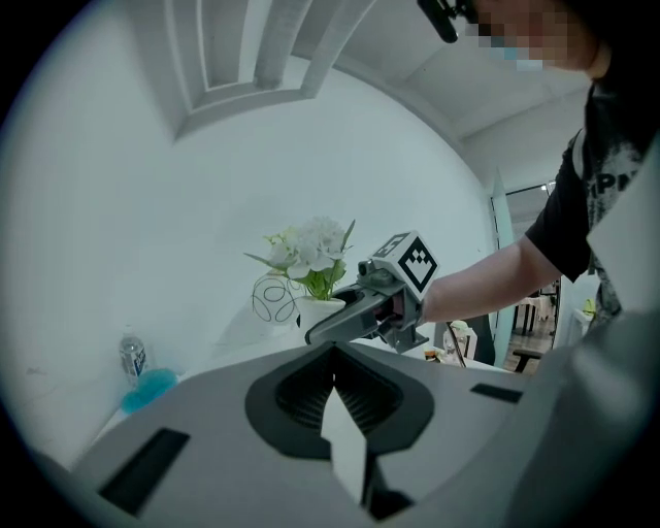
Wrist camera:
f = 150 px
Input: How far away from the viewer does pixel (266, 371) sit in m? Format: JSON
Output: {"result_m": 0.065}
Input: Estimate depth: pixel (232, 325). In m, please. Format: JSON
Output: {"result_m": 0.377}
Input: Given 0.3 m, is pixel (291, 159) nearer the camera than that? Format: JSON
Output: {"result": false}
